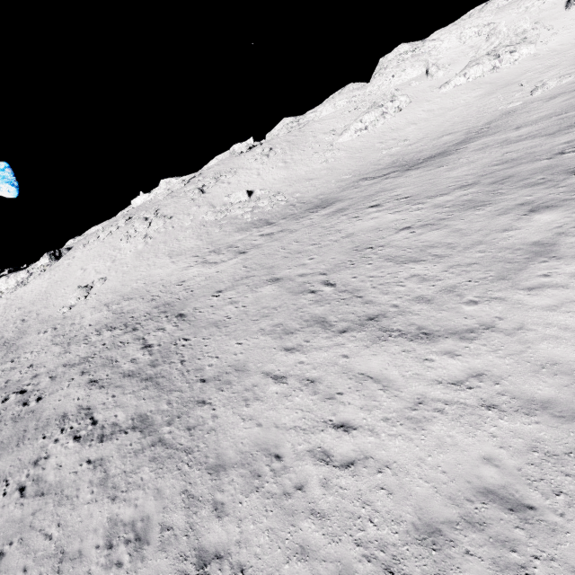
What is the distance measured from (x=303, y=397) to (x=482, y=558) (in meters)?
5.70

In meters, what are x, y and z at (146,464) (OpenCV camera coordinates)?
(-4.79, 6.01, 9.79)

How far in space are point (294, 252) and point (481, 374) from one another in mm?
13957

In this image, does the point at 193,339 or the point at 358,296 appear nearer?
the point at 358,296

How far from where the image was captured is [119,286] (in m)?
30.5

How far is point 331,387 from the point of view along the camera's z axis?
32.6ft

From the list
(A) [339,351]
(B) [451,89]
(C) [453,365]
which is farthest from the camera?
(B) [451,89]

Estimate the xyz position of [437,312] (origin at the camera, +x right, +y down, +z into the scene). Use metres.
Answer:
(5.76, 0.95, 11.07)

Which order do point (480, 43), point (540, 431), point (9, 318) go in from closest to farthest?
point (540, 431)
point (9, 318)
point (480, 43)

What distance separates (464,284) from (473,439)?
21.2 feet

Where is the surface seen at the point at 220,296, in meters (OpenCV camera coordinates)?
(-4.38, 0.62, 18.83)

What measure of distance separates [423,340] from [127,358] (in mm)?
15480

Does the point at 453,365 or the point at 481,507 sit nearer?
the point at 481,507

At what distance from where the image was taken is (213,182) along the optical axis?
4384 cm

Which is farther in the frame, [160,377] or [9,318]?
[9,318]

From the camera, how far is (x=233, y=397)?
36.3 feet

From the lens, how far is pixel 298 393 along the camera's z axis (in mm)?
10234

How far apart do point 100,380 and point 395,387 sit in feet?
49.1

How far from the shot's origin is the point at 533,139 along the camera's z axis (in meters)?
20.4

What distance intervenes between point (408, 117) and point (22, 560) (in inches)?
2026

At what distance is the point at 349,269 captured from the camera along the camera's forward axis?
15.8 meters

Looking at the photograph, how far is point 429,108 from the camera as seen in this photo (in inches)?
1567

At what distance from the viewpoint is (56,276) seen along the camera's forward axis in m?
40.2
